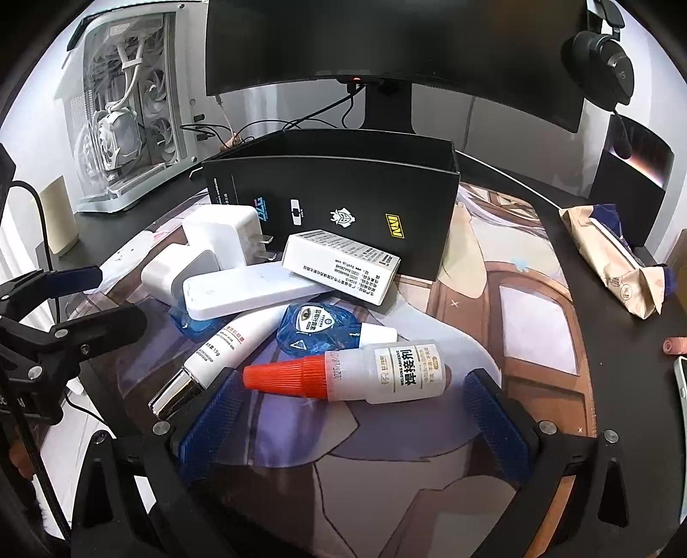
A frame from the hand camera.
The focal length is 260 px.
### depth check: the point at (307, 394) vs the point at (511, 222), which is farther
point at (511, 222)

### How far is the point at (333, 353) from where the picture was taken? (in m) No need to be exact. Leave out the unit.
0.10

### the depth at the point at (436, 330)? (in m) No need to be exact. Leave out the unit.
0.14

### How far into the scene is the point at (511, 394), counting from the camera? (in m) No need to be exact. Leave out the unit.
0.11

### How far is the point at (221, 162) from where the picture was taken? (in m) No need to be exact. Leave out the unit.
0.15

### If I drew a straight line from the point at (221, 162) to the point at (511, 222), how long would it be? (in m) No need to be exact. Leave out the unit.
0.27

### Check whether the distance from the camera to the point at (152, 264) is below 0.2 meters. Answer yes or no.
Yes

